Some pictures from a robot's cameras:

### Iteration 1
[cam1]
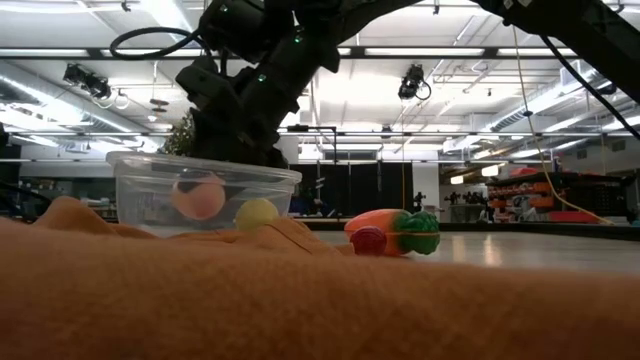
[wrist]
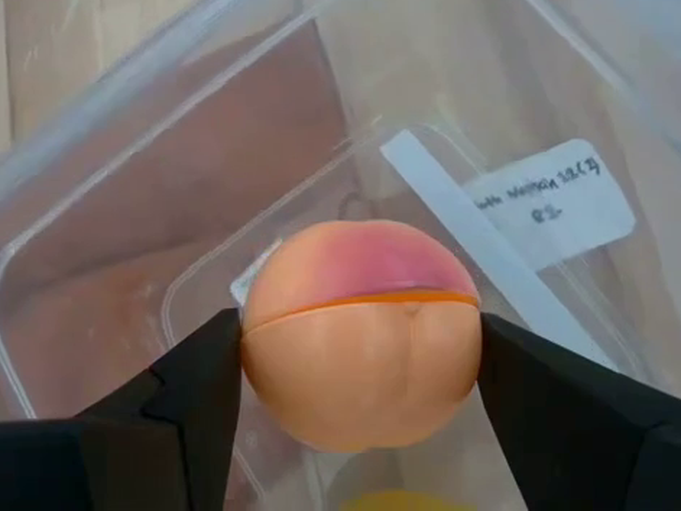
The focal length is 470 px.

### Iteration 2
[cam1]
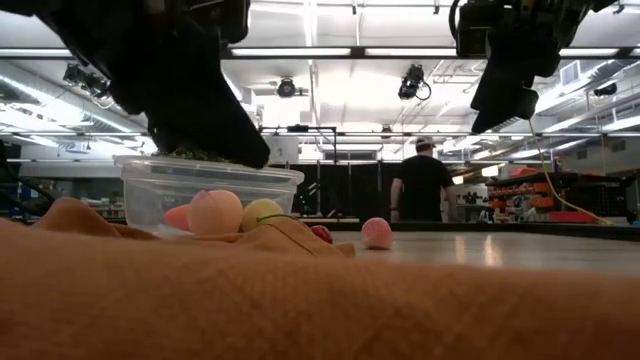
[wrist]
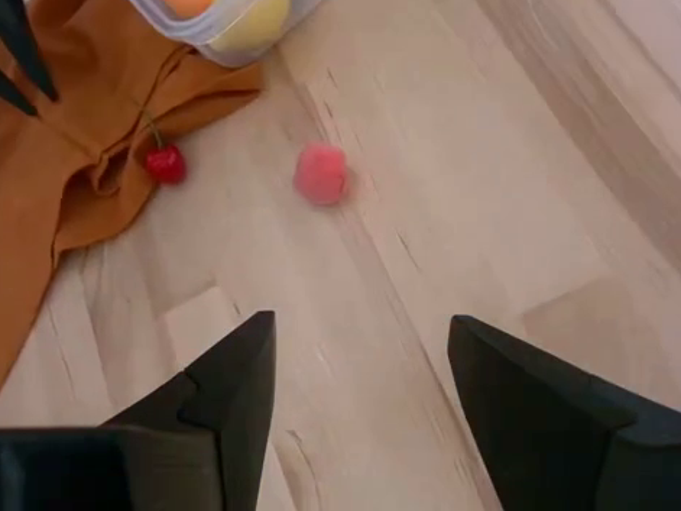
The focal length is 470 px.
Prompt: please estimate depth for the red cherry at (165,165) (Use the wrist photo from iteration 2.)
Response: approx. 28.4 cm

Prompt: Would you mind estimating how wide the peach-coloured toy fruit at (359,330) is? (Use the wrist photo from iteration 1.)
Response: approx. 4.7 cm

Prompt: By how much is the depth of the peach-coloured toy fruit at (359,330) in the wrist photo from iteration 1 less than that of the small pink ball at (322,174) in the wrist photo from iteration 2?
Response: 16.3 cm

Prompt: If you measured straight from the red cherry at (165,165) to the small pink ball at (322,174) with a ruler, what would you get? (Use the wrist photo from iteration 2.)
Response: approx. 10.2 cm

